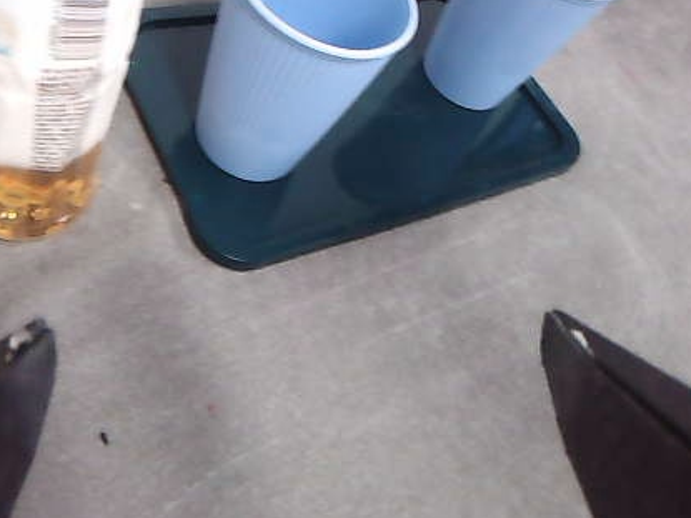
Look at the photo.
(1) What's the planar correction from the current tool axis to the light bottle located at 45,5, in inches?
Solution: 3.0 left; 1.4 up
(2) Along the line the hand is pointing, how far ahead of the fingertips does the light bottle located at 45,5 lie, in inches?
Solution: 4.6
